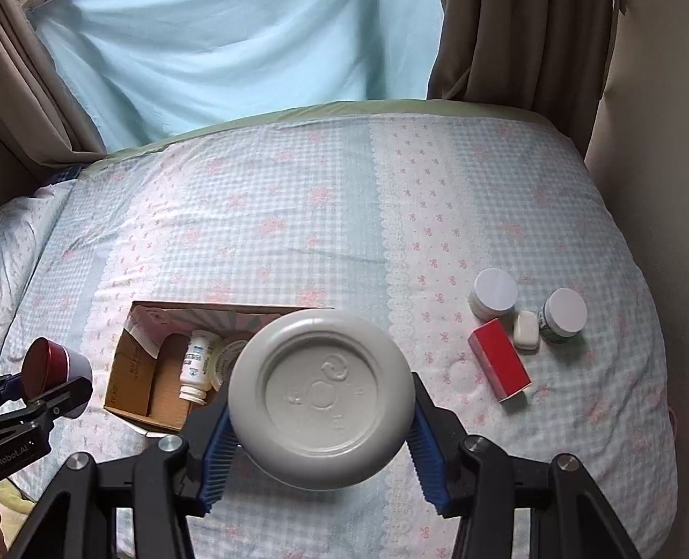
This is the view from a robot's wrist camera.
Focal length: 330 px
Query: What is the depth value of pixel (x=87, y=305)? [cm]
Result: 55.9
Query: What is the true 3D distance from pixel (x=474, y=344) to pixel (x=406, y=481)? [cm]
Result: 20.6
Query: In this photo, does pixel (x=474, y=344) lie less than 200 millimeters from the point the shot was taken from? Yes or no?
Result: No.
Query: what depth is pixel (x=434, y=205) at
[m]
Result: 0.574
